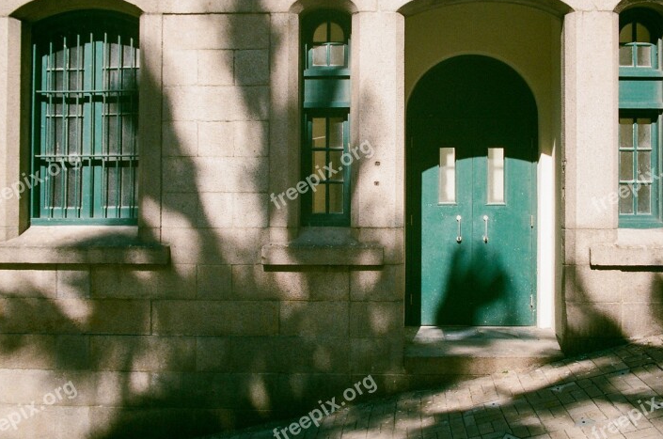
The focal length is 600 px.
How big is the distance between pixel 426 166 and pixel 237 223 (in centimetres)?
268

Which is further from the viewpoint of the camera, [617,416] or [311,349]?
[311,349]

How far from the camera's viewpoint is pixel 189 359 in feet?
21.9

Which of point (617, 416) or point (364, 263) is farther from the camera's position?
point (364, 263)

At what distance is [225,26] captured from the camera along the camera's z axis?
21.8ft

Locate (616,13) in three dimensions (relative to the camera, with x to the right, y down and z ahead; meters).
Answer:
(3.07, -2.22, 6.36)

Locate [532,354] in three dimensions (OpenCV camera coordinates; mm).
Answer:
(2179, 1466, 6482)

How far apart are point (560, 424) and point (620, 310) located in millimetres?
1862

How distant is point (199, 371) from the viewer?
262 inches

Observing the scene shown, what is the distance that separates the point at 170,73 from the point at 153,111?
456 mm

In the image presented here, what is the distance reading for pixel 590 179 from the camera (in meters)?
6.36

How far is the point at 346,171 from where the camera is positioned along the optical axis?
6.86 m

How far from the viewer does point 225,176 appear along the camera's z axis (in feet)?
21.7

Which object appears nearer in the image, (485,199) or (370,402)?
(370,402)

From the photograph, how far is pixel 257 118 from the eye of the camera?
659 cm

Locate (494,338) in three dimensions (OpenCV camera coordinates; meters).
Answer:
(1.94, 1.42, 7.13)

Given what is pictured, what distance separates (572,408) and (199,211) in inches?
166

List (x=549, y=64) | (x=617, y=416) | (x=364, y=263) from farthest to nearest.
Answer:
1. (x=549, y=64)
2. (x=364, y=263)
3. (x=617, y=416)

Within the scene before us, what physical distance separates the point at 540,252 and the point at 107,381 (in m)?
5.42

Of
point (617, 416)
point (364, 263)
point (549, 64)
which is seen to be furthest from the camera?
point (549, 64)

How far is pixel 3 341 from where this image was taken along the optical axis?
6880 millimetres

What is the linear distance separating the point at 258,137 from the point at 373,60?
1511mm

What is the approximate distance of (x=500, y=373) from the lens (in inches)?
254
